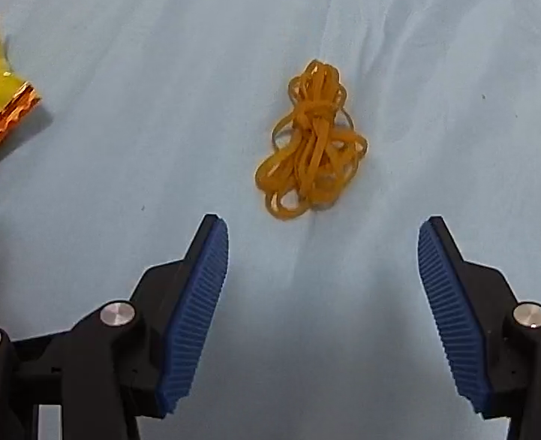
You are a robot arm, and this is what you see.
Estimate the distance between the camera and the spot at <262, 319>. Measure in mm. Answer: 167 mm
Based on this photo, what's the distance between the spot at <506, 1> and the spot at <389, 194>, in mm? Answer: 150 mm
What's the depth to the spot at <25, 217>, in mm? Answer: 187 mm
depth of the spot at <166, 61>
Measure in mm. Answer: 216 mm
Tell me the distance from the viewpoint to the spot at <506, 1>. Measure in mm. Answer: 222 mm
i need the depth for the spot at <389, 194>
Measure in mm. Answer: 182 mm
Along the viewing direction, how far away is the spot at <519, 276>, in mm? Answer: 165 mm
